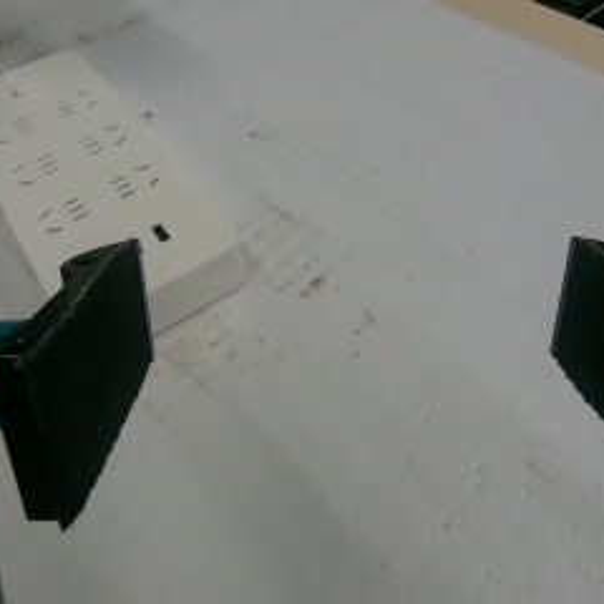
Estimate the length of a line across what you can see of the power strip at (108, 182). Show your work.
True size ≈ 8.5 cm
Edges: (15, 235), (164, 152)
Apparent size = √((164 − 15)² + (235 − 152)²) = 171 px
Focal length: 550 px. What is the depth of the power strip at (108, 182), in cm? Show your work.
Distance from the camera = focal length × true size ÷ apparent size = 550 × 8.5 ÷ 171 = 27.3 cm
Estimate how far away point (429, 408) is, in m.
0.232
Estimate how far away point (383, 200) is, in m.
0.305
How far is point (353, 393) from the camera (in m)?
0.238
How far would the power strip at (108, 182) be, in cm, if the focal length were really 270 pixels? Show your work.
Distance from the camera = focal length × true size ÷ apparent size = 270 × 8.5 ÷ 171 = 13.4 cm
